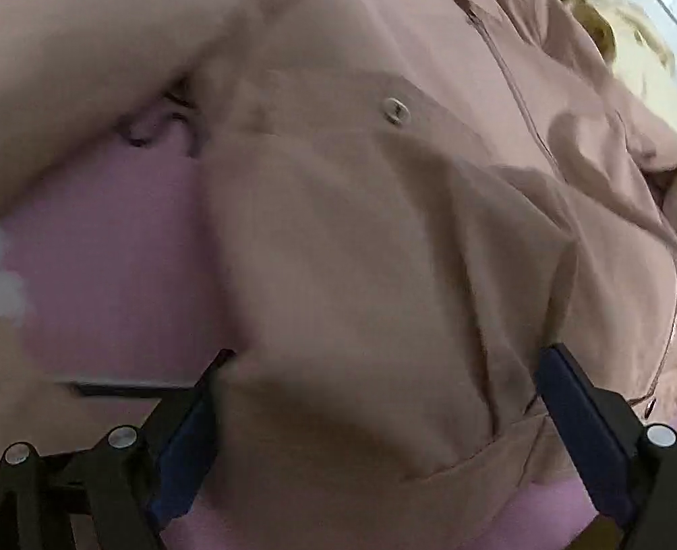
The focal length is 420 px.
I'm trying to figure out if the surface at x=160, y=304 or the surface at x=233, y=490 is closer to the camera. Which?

the surface at x=233, y=490

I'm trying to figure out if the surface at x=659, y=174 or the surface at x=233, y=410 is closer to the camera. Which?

the surface at x=233, y=410

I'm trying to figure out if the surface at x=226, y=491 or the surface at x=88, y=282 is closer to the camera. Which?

the surface at x=226, y=491

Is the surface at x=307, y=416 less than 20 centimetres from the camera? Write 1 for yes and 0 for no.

1

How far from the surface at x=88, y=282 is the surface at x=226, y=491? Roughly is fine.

8 centimetres

